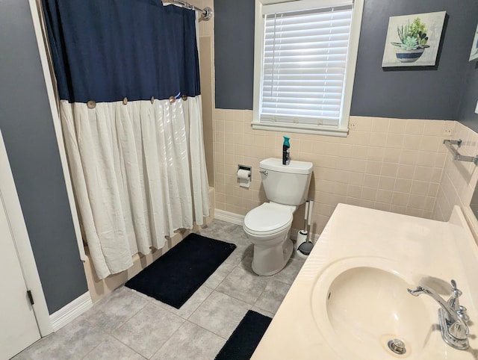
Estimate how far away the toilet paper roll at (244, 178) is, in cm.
260.2
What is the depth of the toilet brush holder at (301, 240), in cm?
239.8
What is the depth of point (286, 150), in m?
2.189
